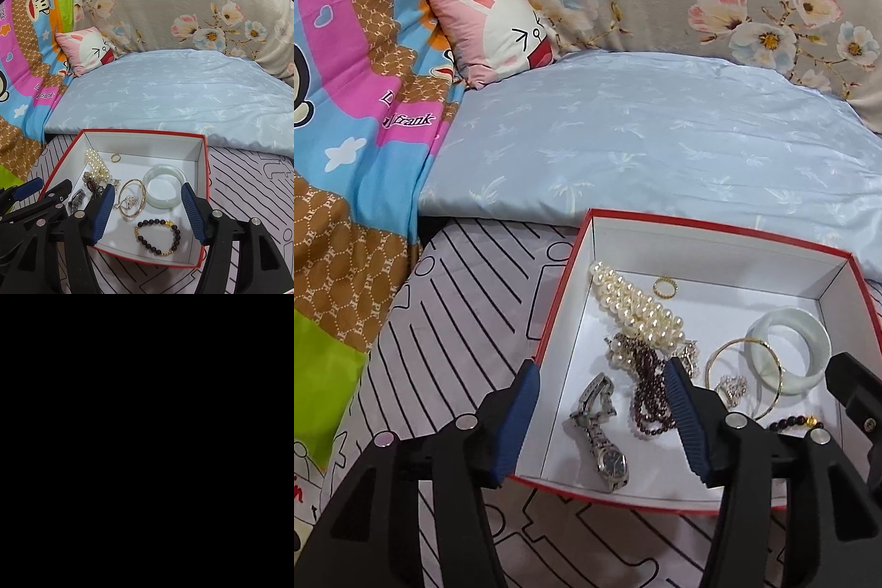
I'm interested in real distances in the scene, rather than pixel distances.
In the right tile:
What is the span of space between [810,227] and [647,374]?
22.2cm

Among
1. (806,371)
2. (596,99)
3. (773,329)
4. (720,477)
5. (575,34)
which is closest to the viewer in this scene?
(720,477)

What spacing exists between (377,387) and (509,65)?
76.6 cm

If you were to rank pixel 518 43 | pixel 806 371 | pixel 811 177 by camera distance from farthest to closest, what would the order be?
1. pixel 518 43
2. pixel 811 177
3. pixel 806 371

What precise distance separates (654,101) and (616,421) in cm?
50.8

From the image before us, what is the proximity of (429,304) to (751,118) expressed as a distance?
1.903 ft

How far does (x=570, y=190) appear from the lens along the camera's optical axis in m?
0.274

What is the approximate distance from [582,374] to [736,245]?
0.150 metres

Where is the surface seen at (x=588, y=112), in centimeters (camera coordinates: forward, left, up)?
(39.9, 0.3, 28.0)

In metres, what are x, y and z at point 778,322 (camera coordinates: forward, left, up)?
(0.209, -0.157, -0.024)

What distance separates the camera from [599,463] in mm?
154

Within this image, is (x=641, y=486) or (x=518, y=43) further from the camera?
(x=518, y=43)

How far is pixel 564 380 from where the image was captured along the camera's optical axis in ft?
0.658

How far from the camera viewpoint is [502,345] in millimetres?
218

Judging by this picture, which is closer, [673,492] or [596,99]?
[673,492]

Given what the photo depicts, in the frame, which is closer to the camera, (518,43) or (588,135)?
(588,135)

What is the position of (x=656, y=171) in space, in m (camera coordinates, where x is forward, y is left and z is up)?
(0.290, -0.071, 0.129)

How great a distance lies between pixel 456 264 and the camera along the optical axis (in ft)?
0.895

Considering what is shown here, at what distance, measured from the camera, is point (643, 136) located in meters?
0.342

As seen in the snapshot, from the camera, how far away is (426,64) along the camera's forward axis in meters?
0.424

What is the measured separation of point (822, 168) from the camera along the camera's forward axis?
12.63 inches

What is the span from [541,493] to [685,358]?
13.6 cm

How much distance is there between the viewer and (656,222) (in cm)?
21.0
